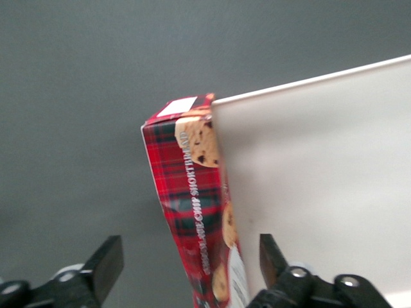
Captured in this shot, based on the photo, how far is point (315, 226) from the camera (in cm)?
21.8

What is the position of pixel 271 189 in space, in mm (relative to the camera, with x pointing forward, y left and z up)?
(211, -54, -27)

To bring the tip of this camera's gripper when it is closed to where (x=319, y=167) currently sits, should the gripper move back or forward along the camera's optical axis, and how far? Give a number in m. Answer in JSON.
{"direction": "forward", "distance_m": 0.040}

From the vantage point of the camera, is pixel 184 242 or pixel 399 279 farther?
pixel 399 279

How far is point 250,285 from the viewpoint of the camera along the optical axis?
0.238 m

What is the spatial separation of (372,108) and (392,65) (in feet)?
0.106

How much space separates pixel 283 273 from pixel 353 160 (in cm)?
13.5

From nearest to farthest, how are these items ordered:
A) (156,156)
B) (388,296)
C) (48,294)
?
(48,294)
(156,156)
(388,296)

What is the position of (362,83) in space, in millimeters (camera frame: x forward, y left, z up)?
(184, -115, 55)

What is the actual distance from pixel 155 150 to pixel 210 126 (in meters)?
0.032

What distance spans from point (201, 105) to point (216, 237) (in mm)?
80

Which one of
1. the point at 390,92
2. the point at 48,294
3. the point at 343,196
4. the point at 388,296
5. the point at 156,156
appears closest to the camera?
the point at 48,294

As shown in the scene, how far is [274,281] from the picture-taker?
11.7 centimetres

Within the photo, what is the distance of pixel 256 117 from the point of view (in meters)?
0.193

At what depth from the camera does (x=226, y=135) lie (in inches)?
7.84

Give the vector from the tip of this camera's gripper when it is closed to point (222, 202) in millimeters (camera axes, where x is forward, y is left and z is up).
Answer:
(-23, -20, 27)

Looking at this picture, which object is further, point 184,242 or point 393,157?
point 393,157

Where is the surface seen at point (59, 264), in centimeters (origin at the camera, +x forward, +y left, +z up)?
(24.7, 14.8, -10.7)

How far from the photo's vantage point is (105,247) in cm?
13.2

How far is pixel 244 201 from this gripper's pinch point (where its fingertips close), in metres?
0.070

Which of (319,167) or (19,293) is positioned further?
(319,167)

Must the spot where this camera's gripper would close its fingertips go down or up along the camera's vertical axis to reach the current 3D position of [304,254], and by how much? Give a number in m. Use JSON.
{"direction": "down", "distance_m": 0.036}

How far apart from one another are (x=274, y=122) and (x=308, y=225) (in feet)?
0.323

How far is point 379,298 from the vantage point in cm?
8.8

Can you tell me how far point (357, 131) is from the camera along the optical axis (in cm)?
19.4

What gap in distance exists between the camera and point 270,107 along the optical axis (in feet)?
0.624

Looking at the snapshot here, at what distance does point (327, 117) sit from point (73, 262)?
0.269 m
